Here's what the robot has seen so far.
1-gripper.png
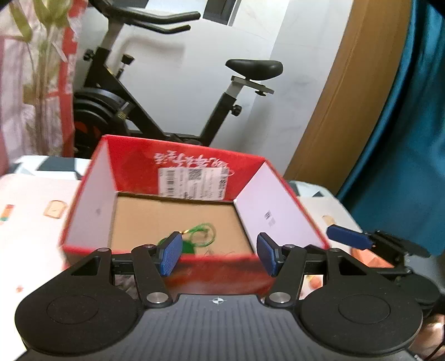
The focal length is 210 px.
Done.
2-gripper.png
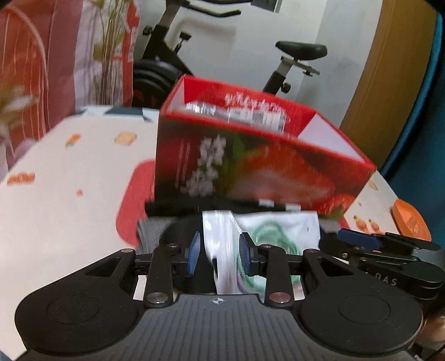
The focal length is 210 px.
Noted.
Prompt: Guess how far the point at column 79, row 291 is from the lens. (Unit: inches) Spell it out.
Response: two inches

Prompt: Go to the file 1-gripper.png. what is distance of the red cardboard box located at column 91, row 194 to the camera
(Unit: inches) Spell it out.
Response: nine inches

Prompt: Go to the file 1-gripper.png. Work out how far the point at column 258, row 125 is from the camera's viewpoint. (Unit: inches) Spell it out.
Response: forty-three inches

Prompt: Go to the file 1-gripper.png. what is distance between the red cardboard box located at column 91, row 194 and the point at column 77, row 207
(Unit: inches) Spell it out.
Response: two inches

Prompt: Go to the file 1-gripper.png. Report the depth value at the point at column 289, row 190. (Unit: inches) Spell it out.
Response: thirteen inches

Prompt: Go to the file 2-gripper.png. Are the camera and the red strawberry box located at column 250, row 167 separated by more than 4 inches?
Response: yes

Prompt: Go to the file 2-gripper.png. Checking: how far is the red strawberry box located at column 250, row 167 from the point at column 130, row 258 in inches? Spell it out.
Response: seven inches

